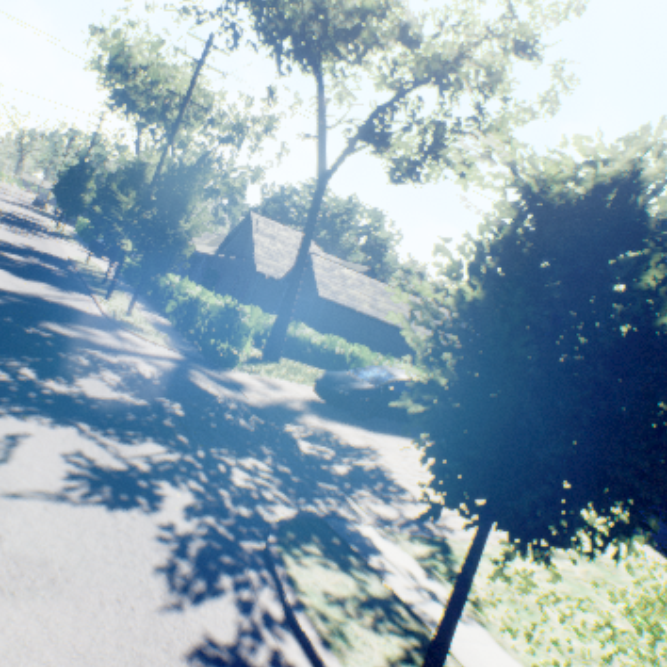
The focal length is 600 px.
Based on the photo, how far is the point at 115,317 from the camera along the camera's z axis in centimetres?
2066

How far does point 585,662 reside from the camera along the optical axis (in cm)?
1013

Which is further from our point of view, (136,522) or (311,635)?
(136,522)

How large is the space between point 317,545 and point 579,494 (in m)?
4.69

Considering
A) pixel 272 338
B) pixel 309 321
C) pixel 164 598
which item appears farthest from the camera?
pixel 309 321

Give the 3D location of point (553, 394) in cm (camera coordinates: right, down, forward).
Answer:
(192, 49, 605)

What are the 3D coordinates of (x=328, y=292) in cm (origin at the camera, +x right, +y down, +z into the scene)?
(-43, -252, 3570)

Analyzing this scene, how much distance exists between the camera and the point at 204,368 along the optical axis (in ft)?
62.5

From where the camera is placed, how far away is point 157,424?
463 inches

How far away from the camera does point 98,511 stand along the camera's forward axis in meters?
7.63

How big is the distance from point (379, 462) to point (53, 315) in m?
10.1

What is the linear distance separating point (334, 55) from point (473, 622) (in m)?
18.5

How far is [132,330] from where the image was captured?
19753 millimetres

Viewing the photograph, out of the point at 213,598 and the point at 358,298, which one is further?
the point at 358,298

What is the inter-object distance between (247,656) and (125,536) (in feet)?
6.53

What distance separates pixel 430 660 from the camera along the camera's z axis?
7173mm

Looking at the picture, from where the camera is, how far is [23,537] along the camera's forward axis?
20.9ft

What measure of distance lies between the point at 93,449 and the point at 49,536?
2776mm

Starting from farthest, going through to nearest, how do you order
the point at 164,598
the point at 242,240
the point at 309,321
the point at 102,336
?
the point at 242,240 > the point at 309,321 > the point at 102,336 > the point at 164,598

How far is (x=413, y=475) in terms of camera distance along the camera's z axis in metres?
15.9

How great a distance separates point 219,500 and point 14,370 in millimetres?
4900

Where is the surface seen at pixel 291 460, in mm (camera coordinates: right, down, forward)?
(-996, 2590, 13454)
